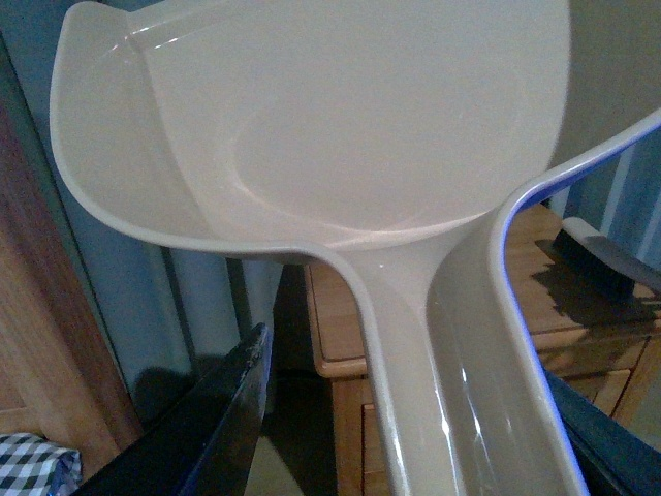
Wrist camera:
Of the surface at 448,187 and the surface at 406,316, the more distant from the viewpoint is the surface at 448,187.
A string stretched from the surface at 403,28 to the dustpan at 341,124 would measure 0.051 metres.
The distance from the surface at 392,81 to the surface at 406,316 is 0.127 metres.
The distance from the camera to the dustpan at 341,124 is 0.176 metres.
The 3D distance between the surface at 448,187 and the surface at 24,301 comes to 0.366 metres.
